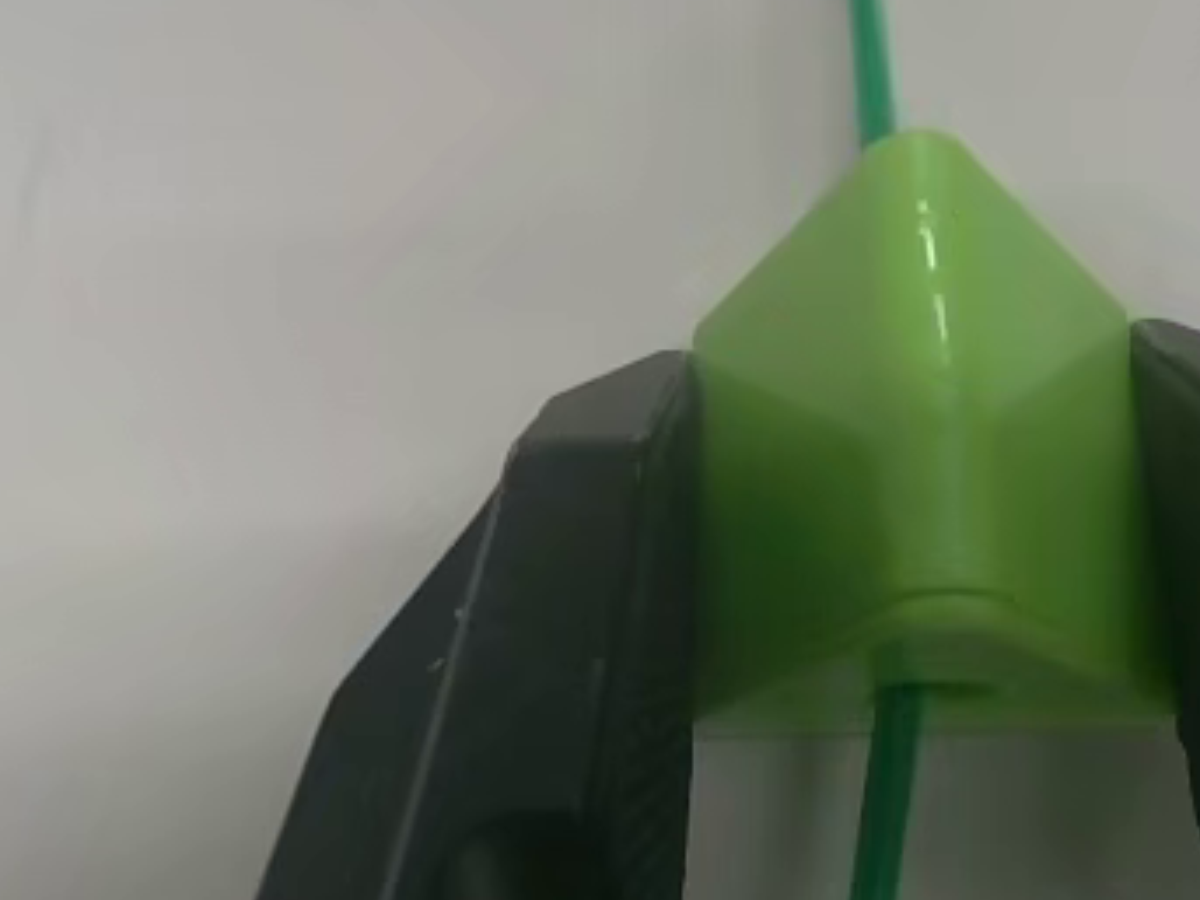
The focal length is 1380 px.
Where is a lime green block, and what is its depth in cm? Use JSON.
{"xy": [918, 369], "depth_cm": 8.1}
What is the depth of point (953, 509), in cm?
7.6
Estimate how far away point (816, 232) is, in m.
0.09
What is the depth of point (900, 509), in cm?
7.7
